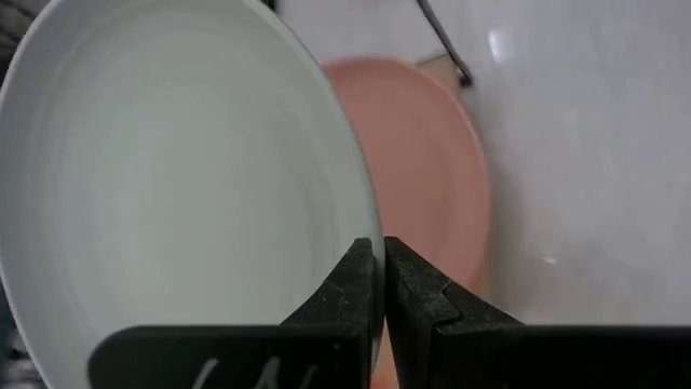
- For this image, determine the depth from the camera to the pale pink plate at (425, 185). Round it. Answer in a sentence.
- It's roughly 24 centimetres from the lens.
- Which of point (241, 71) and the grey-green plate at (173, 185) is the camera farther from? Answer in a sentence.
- It would be the grey-green plate at (173, 185).
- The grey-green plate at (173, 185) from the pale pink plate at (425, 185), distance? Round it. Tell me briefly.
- Straight line: 15 centimetres.
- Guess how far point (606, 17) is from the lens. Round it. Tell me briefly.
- 23 centimetres, roughly.
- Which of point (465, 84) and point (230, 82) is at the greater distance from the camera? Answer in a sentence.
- Point (465, 84) lies farther out.
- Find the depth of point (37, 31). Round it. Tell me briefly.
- Looks like 14 centimetres.
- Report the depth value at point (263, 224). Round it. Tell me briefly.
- 14 centimetres, roughly.
